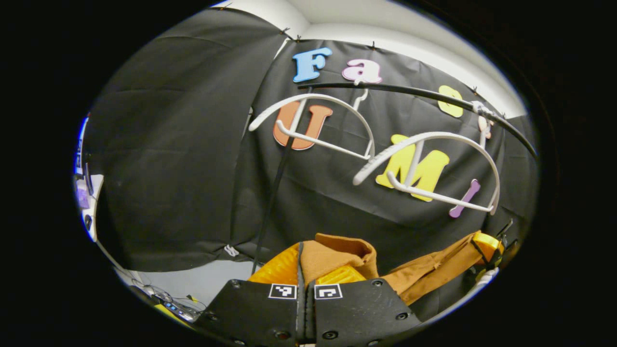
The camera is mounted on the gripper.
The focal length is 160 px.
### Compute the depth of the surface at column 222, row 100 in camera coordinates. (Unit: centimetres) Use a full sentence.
Looking through the camera, the surface at column 222, row 100 is about 61.3 cm away.

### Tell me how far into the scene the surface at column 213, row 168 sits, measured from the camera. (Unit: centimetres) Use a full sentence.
The distance between the lens and the surface at column 213, row 168 is 73.7 cm.

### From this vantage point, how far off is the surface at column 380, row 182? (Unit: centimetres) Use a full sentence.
The surface at column 380, row 182 sits 65.8 cm from the camera.

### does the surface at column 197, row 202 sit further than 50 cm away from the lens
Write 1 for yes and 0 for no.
1

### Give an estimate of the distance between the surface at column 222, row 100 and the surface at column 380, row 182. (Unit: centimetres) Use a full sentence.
In the real scene, the surface at column 222, row 100 and the surface at column 380, row 182 are separated by 90.7 cm, point to point.

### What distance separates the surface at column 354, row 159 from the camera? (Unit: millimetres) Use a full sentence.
The surface at column 354, row 159 sits 685 mm from the camera.

